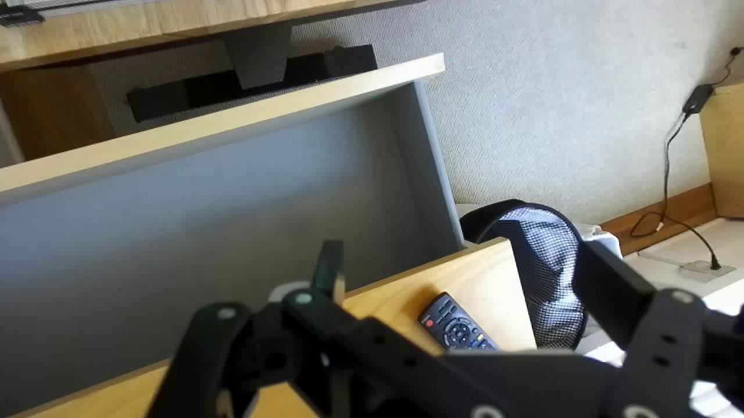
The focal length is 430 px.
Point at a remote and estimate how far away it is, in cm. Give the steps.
Position in the image: (445, 320)
Edges: (443, 345), (471, 318)
Size in the image = sqrt((471 - 443)^2 + (345 - 318)^2) = 39 px
Physical size ≈ 4.7 cm
Depth = focal length * physical size / size in the image = 430 * 4.7 / 39 = 51.8 cm
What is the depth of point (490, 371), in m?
0.090
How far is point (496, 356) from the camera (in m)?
0.095
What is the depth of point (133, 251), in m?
0.661
